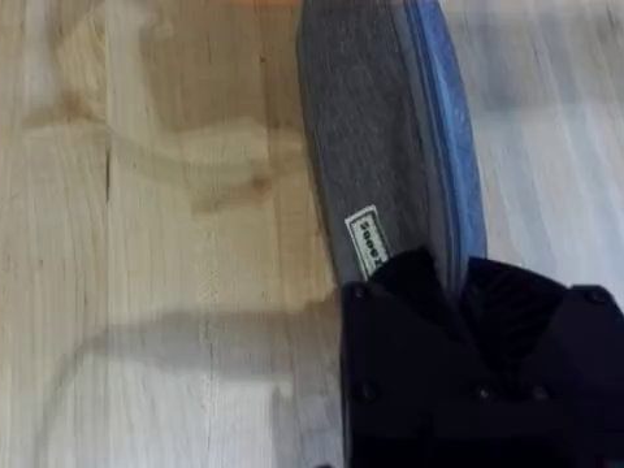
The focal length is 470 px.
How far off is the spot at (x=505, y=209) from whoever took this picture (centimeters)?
About 28.3cm
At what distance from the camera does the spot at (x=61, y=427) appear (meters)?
About 0.238m
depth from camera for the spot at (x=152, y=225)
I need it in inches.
About 10.5in
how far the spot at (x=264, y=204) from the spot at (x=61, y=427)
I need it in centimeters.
About 15.2cm
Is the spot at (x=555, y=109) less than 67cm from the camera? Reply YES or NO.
YES
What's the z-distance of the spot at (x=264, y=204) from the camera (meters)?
About 0.275m
